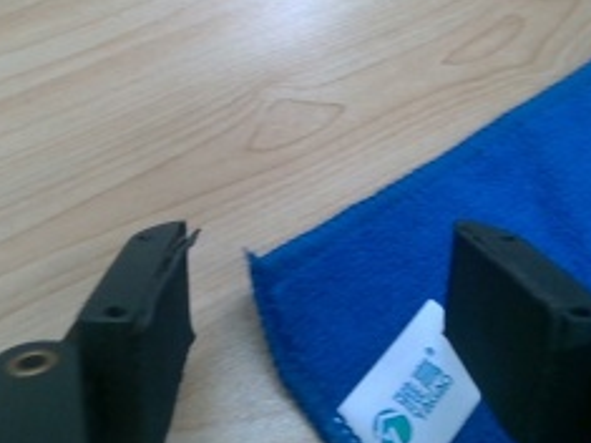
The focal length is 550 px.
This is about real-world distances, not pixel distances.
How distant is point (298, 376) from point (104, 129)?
8.5cm

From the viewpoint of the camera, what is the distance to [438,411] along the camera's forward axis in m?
0.117

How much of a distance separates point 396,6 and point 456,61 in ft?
0.098

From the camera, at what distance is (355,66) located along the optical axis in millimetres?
168

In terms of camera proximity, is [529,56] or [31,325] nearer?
[31,325]

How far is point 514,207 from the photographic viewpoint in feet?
0.471

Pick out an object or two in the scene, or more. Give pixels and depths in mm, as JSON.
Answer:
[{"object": "white label", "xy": [413, 393], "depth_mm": 118}]

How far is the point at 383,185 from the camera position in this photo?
0.146 metres

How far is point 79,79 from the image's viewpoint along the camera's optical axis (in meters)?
0.157

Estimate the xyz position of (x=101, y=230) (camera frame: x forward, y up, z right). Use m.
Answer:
(0.132, -0.002, -0.048)

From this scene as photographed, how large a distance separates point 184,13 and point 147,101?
3.9cm

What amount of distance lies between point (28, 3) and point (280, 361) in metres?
0.142

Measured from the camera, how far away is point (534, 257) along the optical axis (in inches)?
3.36

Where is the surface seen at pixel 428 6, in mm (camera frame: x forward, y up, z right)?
(185, 71, 44)

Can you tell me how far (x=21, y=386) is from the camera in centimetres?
5.8

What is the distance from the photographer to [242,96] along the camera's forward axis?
6.24 inches

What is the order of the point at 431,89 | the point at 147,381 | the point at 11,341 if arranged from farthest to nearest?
1. the point at 431,89
2. the point at 11,341
3. the point at 147,381
